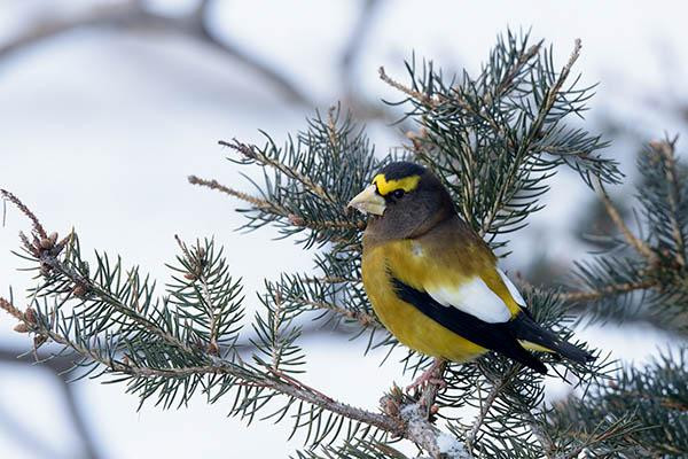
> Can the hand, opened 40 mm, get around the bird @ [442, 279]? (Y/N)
N.
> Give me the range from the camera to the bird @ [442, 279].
777 mm.
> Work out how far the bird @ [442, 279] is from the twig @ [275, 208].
112 mm.
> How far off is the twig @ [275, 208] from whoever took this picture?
719 mm.
